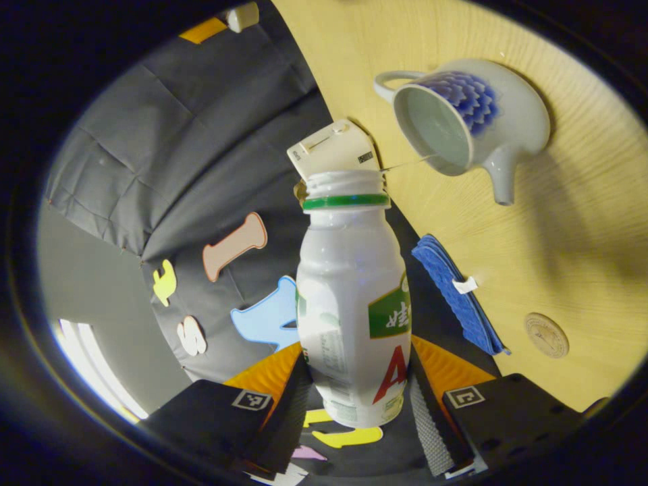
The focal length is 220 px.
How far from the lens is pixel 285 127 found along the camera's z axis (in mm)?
514

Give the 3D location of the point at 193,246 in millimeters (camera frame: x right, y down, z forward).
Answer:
(-532, 14, 760)

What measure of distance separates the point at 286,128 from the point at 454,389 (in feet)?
2.13

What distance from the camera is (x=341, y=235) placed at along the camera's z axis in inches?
3.43

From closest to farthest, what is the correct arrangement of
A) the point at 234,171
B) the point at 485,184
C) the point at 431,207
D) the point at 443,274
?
the point at 485,184, the point at 431,207, the point at 443,274, the point at 234,171

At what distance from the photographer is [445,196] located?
260 mm

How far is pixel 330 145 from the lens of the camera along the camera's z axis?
1.304ft

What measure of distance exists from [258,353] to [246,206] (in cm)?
55.4

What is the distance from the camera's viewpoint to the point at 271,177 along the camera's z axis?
561 mm

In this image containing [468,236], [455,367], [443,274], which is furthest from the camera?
[443,274]

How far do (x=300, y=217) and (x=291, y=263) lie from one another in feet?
0.50

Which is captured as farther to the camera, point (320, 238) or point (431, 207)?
point (431, 207)

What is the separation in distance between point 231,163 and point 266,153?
114 mm

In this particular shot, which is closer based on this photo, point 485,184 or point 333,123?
point 485,184

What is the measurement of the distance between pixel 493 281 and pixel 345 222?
0.987 feet

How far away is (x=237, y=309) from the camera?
676mm

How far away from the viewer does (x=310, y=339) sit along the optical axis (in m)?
0.10

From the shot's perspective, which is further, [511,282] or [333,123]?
[333,123]

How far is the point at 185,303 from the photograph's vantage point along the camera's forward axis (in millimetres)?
773

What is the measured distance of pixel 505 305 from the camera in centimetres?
23.1

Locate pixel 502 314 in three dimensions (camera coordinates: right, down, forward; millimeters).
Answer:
(299, 141, 255)

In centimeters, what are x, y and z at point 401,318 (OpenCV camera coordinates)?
(3.5, 3.9, 8.8)

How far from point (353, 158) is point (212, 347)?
36.35 inches
